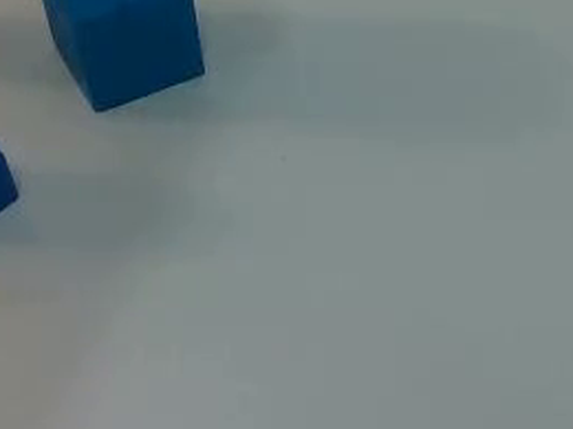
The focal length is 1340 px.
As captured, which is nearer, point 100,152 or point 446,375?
point 446,375

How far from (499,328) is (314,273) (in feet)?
0.234

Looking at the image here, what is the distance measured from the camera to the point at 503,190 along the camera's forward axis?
20.30 inches

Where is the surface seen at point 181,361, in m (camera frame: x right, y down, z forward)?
(-0.036, 0.052, 0.470)

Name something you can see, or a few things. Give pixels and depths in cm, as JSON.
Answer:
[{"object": "large blue block", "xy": [117, 12], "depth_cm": 52.1}]

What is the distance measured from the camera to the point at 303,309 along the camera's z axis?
1.582 feet

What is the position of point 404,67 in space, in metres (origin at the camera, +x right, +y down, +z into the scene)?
(0.050, -0.062, 0.565)

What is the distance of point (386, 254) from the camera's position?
0.497 m

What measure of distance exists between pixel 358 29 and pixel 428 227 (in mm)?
118

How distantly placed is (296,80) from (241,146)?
0.044m

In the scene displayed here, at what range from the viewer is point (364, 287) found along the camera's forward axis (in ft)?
1.599

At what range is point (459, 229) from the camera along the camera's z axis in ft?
1.651

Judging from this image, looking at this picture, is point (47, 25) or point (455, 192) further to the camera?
point (47, 25)

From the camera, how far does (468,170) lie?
524 mm

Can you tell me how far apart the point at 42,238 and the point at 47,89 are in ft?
0.274

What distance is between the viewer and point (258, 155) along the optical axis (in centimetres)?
53.6

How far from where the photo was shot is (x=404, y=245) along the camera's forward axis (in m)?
0.499
